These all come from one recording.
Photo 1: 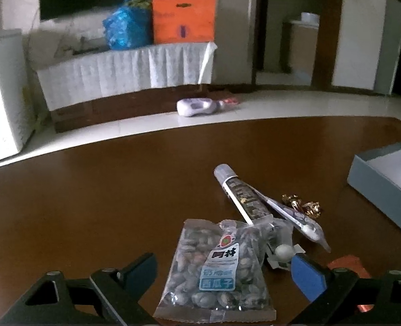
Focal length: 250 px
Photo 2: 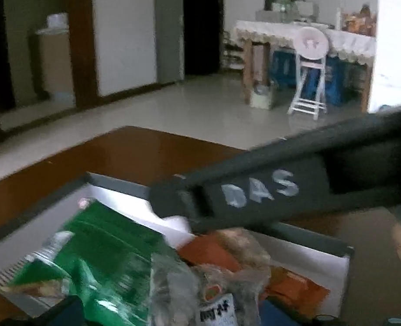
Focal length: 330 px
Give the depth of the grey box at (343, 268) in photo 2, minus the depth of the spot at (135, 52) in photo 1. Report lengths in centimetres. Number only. -127
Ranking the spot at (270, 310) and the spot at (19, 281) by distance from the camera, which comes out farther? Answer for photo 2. spot at (19, 281)
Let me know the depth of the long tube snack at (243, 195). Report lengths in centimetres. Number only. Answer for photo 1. 25
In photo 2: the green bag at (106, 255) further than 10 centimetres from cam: Yep.
